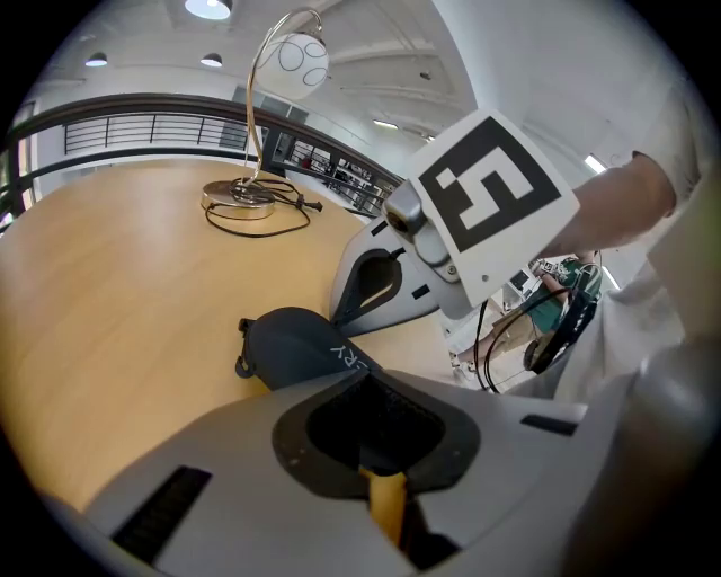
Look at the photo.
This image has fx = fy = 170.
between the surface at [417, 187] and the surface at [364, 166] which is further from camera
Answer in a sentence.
It would be the surface at [364, 166].
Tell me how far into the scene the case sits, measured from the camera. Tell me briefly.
11.4 cm from the camera.
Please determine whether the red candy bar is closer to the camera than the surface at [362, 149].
The camera can't see the red candy bar from here.
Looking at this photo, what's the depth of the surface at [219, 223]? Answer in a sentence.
It's roughly 22.0 cm from the lens.
